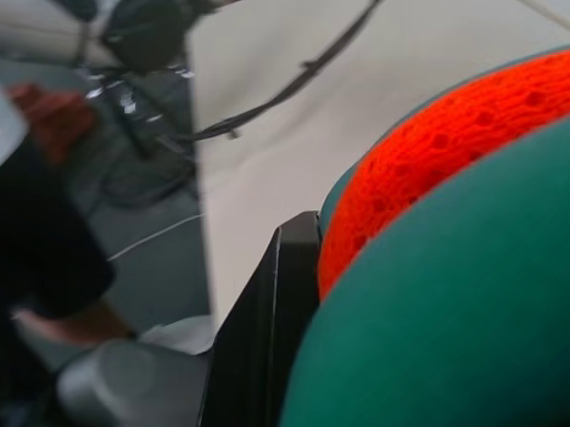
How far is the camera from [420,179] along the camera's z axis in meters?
0.070

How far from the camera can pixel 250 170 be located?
0.395 meters

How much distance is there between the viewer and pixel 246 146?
0.417m

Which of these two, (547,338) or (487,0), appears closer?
(547,338)

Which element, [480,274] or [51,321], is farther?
[51,321]

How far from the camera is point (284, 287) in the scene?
74 millimetres

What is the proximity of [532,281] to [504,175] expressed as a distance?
14 millimetres

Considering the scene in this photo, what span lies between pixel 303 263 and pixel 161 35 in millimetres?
308

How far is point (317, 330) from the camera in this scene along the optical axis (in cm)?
6.5

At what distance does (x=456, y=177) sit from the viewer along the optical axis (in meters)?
0.062

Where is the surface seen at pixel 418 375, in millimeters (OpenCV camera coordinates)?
(15, 18, 54)

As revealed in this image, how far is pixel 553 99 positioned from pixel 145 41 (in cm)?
32.1

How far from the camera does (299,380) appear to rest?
65 mm

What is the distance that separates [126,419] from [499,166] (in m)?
0.443

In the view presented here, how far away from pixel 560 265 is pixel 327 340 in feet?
0.095

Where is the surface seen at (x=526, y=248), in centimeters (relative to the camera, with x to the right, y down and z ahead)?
(2.7, 0.4, 5.3)

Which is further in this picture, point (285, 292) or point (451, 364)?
point (285, 292)

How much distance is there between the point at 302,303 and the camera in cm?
7.2

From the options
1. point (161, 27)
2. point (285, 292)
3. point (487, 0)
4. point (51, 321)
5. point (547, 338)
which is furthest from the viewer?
point (51, 321)

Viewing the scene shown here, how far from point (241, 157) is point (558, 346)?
36.9cm

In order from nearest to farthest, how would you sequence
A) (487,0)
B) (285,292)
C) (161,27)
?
1. (285,292)
2. (161,27)
3. (487,0)

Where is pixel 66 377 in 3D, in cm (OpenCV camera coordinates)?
(-19.6, 14.8, 44.5)

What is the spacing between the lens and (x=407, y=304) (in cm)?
5.6
